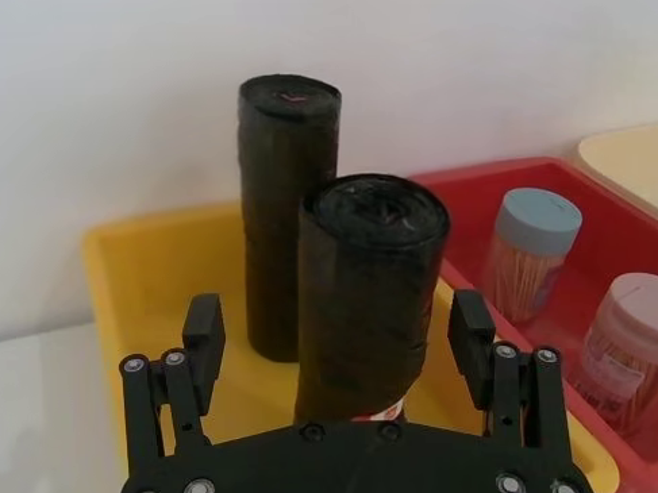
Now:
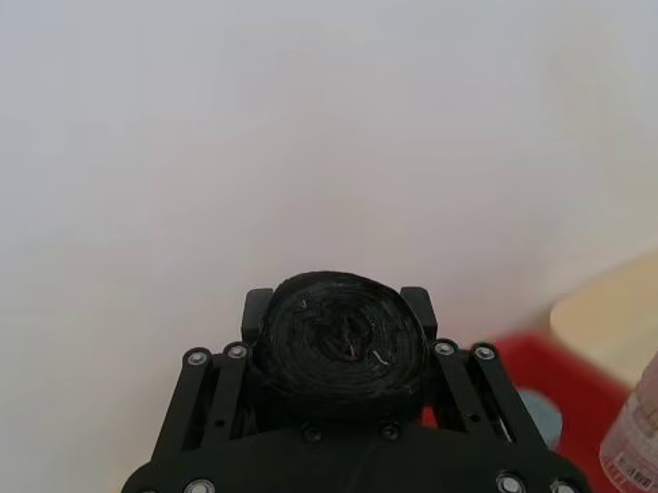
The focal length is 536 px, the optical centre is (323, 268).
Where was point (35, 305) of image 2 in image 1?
out of view
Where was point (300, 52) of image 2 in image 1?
out of view
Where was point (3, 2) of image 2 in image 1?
out of view
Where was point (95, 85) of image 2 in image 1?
out of view
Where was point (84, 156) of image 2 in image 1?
out of view
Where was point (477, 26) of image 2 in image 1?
out of view
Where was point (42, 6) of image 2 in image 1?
out of view
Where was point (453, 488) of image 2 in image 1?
on the gripper
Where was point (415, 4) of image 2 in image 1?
out of view
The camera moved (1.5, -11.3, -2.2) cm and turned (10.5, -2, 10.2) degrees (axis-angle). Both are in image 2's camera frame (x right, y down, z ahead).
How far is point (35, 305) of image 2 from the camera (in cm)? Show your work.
In image 1: out of view, so can't triangulate
Depth ~ 27.5 cm
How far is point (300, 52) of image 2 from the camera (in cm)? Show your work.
In image 1: out of view, so can't triangulate
Depth ~ 29.1 cm
